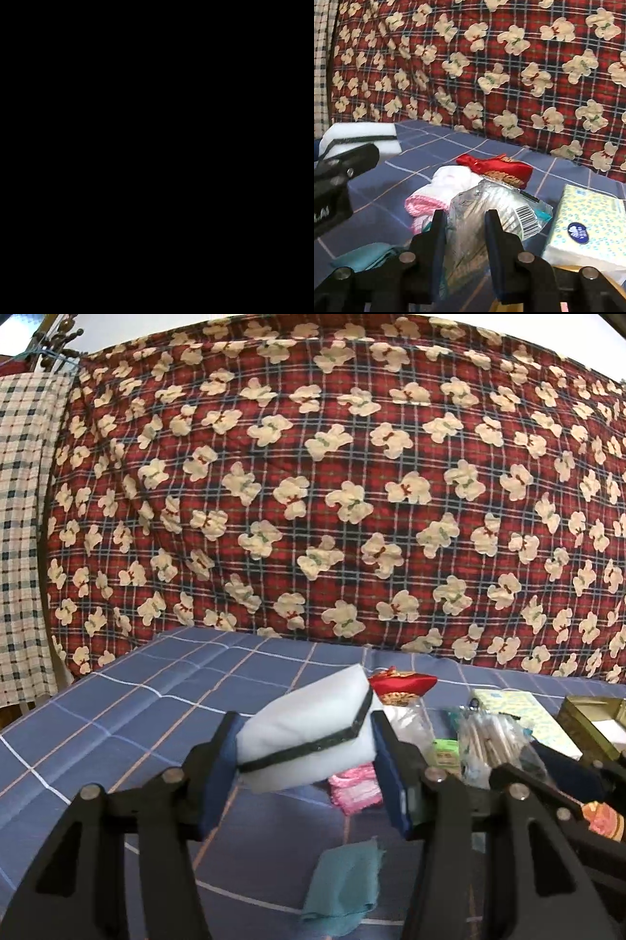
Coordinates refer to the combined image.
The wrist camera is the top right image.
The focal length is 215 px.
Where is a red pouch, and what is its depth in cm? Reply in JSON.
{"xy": [493, 166], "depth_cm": 29.7}
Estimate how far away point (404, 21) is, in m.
0.538
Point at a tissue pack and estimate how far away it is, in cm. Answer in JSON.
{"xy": [591, 231], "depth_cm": 17.4}
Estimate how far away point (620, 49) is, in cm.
30.7
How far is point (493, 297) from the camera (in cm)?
16.3
